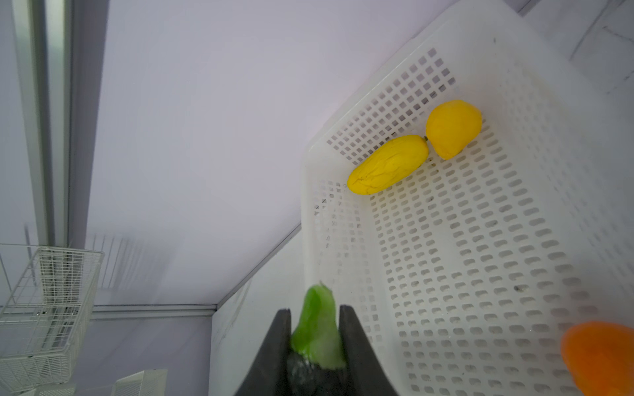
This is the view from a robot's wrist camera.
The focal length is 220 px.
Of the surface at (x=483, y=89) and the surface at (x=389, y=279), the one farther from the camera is the surface at (x=389, y=279).
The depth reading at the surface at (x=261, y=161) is 37 cm.
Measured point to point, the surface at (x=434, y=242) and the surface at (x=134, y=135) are 40 cm apart.
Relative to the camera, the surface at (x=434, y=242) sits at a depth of 26 cm.
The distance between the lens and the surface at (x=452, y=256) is 24 cm.
